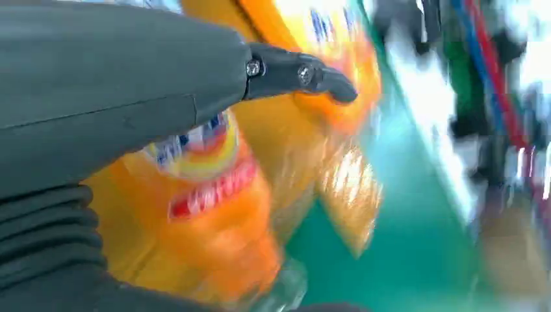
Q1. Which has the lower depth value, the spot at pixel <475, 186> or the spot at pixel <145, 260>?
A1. the spot at pixel <145, 260>

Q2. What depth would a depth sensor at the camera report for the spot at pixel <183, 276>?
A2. approx. 20.7 cm

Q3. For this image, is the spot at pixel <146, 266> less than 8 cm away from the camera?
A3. no

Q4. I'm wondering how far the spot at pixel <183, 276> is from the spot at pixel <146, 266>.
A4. approx. 2.8 cm

